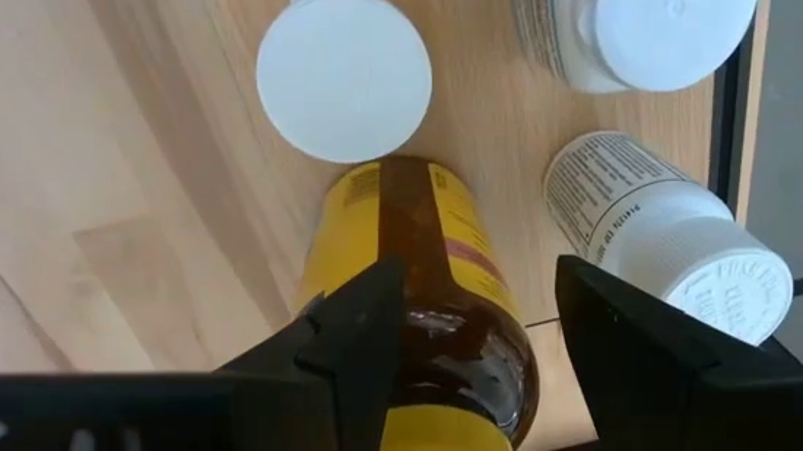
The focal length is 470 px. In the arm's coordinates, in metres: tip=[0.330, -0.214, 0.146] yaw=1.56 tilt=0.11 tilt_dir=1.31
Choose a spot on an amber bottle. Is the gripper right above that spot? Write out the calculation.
Amber bottle: pixel (416, 261)
Where the gripper would land: (441, 145)
Gap right in the picture ≈ -0.015 m
Gap up in the picture ≈ -0.007 m
Picture right, in the arm's axes = (cos(yaw), sin(yaw)) = (cos(1.56), sin(1.56)) = (0.011, 1.000)
Picture up, in the arm's axes = (-sin(yaw), cos(yaw)) = (-1.000, 0.011)
Move = gap right × picture right + gap up × picture up = -0.015 × (0.011, 1.000) + (-0.007) × (-1.000, 0.011) = (0.007, -0.015) m
New position = tip + move = (0.330, -0.214) + (0.007, -0.015) = (0.337, -0.229) m
Length of the move = √(0.007² + (-0.015)²) = 0.017 m
Lined up (within 0.02 m)? 0.017 < 0.02, so yes
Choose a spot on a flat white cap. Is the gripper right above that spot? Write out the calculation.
Flat white cap: pixel (343, 70)
Where the gripper would land: (441, 145)
Gap right in the picture ≈ -0.032 m
Gap up in the picture ≈ 0.042 m
Picture right, in the arm's axes = (cos(yaw), sin(yaw)) = (cos(1.56), sin(1.56)) = (0.011, 1.000)
Picture up, in the arm's axes = (-sin(yaw), cos(yaw)) = (-1.000, 0.011)
Move = gap right × picture right + gap up × picture up = -0.032 × (0.011, 1.000) + 0.042 × (-1.000, 0.011) = (-0.042, -0.032) m
New position = tip + move = (0.330, -0.214) + (-0.042, -0.032) = (0.288, -0.246) m
Length of the move = √((-0.042)² + (-0.032)²) = 0.053 m
Lined up (within 0.02 m)? 0.053 ≥ 0.02, so no
